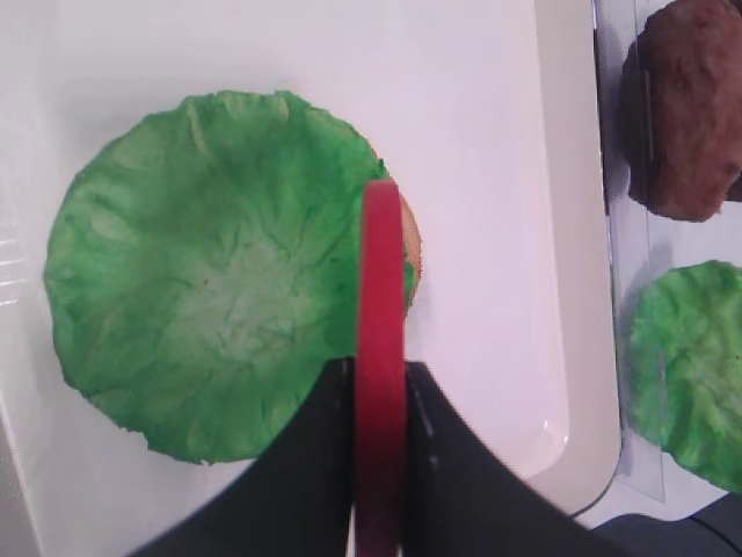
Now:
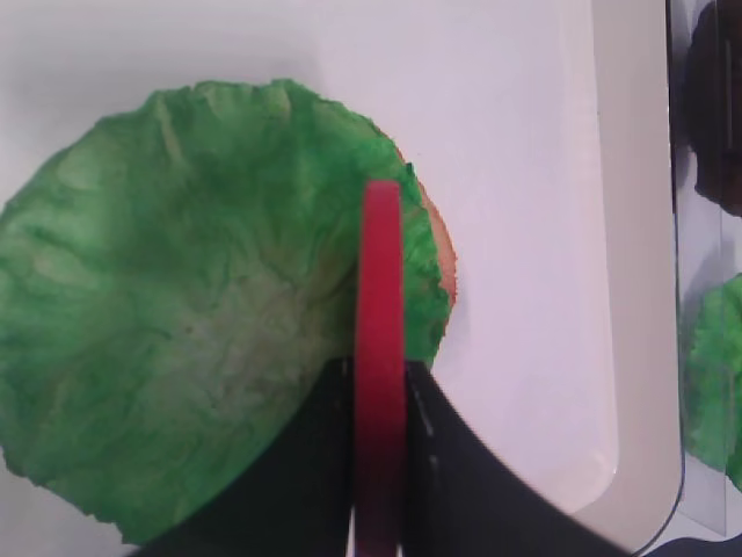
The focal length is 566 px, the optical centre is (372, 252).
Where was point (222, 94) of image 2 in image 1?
[236, 101]
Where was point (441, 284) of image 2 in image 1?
[408, 260]
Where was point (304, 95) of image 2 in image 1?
[299, 103]
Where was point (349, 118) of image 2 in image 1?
[334, 123]
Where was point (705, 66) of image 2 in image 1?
[631, 93]
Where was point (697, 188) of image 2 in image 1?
[630, 194]
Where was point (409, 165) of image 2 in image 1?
[381, 160]
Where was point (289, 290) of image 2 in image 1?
[284, 257]
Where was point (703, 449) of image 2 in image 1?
[645, 427]
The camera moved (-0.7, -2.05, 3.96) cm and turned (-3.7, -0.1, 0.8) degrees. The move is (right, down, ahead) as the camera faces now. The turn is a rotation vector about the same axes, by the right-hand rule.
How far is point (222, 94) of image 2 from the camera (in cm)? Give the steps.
In image 1: (236, 101)
Lens distortion: small
With the camera's turn undone = (236, 101) rotated by (3.7, 0.1, -0.8) degrees = (232, 63)
Parallax in y = 63 − 94 = -31 px
Pixels from centre = 63 − 252 = -189 px
Depth = (focal length × move down − pixels from centre × move ahead) ÷ parallax = (566 × (-2.05) − (-189) × 3.96) ÷ (-31) = (-1160.3 − (-748.44)) ÷ (-31) = -411.86 ÷ (-31) = 13.3 cm
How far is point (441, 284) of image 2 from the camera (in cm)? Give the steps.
In image 1: (408, 260)
Lens distortion: small
With the camera's turn undone = (408, 260) rotated by (3.7, 0.1, -0.8) degrees = (409, 223)
Parallax in y = 223 − 284 = -61 px
Pixels from centre = 223 − 252 = -29 px
Depth = (focal length × move down − pixels from centre × move ahead) ÷ parallax = (566 × (-2.05) − (-29) × 3.96) ÷ (-61) = (-1160.3 − (-114.84)) ÷ (-61) = -1045.46 ÷ (-61) = 17.1 cm
